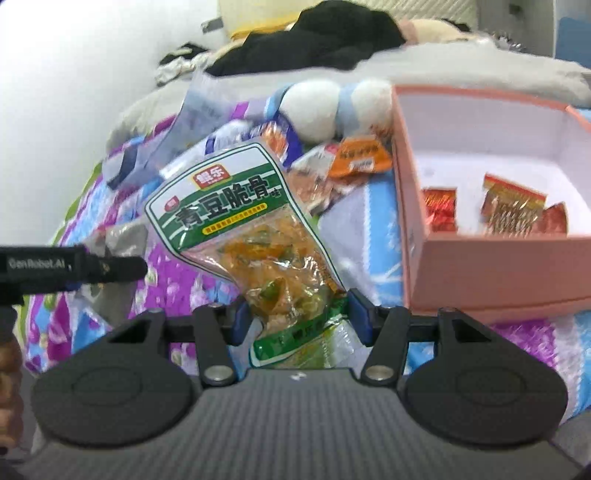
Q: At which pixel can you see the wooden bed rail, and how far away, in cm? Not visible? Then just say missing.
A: missing
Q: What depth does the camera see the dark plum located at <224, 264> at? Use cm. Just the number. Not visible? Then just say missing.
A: missing
Q: Give a pixel on the green snack bag, and its distance along the optical axis in cm. Not visible? Then just say missing.
A: <236, 206>, 13.7 cm
Q: Along the camera's depth axis, how much farther is the spot at pixel <522, 321> than the spot at pixel <493, 420>? Use cm. Just the number.
A: 14.9
